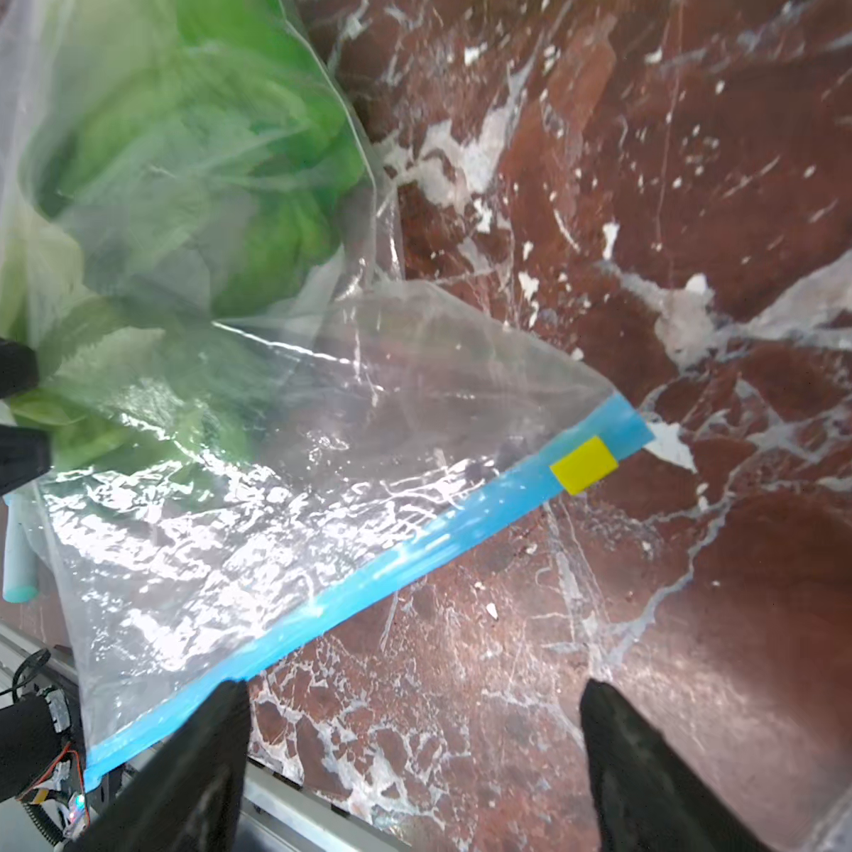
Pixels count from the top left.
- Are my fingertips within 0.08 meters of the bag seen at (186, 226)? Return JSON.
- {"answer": false}
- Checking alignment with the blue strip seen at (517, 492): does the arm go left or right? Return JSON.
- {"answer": "right"}
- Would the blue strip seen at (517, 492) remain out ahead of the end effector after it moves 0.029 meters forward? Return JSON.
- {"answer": true}
